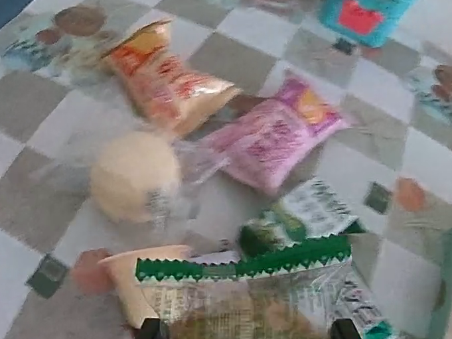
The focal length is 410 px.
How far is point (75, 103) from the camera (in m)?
0.28
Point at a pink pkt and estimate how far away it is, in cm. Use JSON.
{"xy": [273, 135], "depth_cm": 26.5}
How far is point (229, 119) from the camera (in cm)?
30.5
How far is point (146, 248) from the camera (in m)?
0.25
